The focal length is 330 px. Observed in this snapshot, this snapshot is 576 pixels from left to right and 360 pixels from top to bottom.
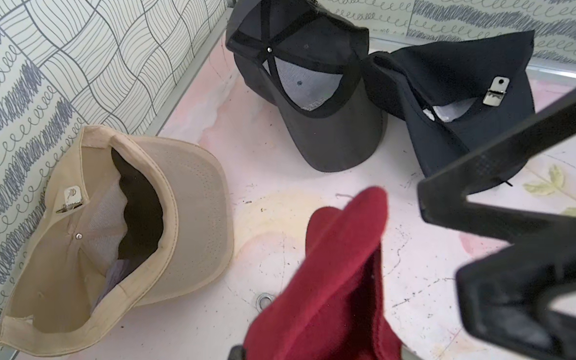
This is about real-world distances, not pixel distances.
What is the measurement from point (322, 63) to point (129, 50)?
0.294 metres

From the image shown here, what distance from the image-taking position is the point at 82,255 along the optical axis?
0.404 m

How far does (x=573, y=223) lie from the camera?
0.221 ft

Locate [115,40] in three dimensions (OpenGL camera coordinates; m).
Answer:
(-0.239, 0.180, -0.428)

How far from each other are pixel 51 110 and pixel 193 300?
27.7 cm

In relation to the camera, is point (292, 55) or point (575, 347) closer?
point (575, 347)

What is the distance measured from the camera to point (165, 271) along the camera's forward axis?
0.362m

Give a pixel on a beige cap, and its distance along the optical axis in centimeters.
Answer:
[124, 233], 42.6 centimeters

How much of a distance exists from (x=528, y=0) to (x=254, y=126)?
429 mm

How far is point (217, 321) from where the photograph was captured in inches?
14.94

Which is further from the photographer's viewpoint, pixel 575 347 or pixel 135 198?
pixel 135 198

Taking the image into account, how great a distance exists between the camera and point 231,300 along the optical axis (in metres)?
0.389

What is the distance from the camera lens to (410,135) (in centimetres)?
37.7

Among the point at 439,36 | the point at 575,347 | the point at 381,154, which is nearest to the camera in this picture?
the point at 575,347

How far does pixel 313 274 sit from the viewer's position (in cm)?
7.9

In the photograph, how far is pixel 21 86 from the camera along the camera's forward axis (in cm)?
32.7

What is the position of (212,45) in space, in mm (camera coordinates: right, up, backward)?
(-148, 244, -620)

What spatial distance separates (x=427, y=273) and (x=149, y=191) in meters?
0.345
